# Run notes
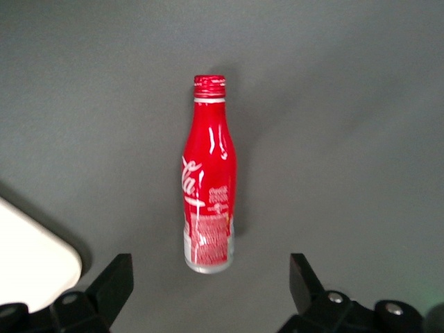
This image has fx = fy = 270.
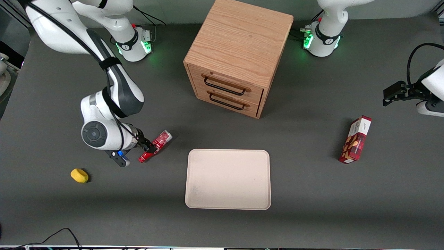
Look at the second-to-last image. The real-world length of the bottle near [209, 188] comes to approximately 18.4 cm.
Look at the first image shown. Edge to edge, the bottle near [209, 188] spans 5.1 cm.
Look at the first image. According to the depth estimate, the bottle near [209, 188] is 23.7 cm from the camera.
